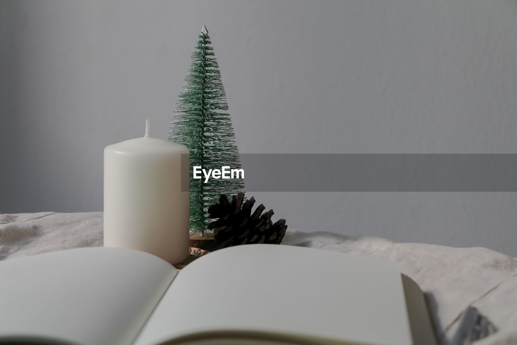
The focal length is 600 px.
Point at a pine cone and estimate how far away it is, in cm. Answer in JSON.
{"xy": [243, 223], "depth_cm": 51.4}
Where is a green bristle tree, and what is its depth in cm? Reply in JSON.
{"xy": [206, 131], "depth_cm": 54.2}
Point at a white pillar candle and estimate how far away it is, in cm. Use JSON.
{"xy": [146, 197], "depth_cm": 46.2}
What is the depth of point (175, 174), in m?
0.474
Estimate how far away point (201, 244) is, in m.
0.533
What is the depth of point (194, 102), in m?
0.548
